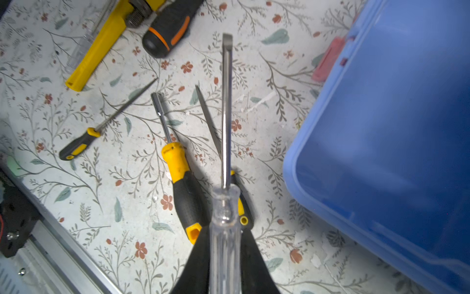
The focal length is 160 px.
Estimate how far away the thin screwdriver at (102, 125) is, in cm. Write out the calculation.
Real span ~ 15.5 cm
Endpoints: (61, 159), (149, 87)
Apparent span = sqrt((149 - 61)**2 + (159 - 87)**2) = 114 px
Distance = focal length * real span / apparent span = 160 * 15.5 / 114 = 21.8 cm
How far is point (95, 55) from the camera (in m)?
0.254
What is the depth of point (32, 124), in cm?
28.0
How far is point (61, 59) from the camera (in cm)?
28.8
